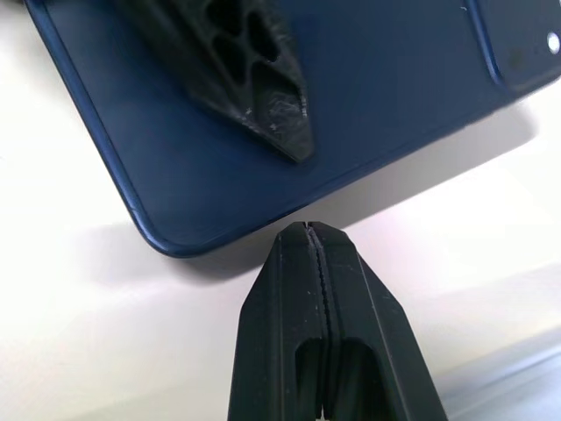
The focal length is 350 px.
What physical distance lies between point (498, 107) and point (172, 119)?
0.101 meters

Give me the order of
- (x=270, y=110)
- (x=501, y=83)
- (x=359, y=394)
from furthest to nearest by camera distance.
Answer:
(x=501, y=83)
(x=270, y=110)
(x=359, y=394)

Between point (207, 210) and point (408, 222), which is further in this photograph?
point (408, 222)

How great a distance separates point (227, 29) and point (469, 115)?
0.256ft

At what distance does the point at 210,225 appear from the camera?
0.283 feet

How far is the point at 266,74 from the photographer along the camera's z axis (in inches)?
3.20

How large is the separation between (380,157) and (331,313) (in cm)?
5.3

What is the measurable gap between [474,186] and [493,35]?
50 mm

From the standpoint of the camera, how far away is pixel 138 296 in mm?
98

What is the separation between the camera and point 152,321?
0.317ft

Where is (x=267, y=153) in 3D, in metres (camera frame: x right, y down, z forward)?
(-0.002, -0.015, 0.091)

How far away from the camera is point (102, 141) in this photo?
0.275ft

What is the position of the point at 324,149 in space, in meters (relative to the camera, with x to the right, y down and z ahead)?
(0.013, -0.016, 0.094)

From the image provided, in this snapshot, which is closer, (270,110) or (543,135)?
(270,110)

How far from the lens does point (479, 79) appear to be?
0.356 ft

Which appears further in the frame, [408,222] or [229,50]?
[408,222]

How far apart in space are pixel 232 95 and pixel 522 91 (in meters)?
0.097

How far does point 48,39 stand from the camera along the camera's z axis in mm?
84

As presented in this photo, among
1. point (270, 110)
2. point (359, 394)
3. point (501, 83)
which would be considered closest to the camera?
point (359, 394)

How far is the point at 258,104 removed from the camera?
0.083 metres

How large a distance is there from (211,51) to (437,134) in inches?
2.76

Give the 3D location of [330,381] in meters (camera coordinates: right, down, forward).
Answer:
(0.009, 0.030, 0.061)

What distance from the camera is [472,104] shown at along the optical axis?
107 mm
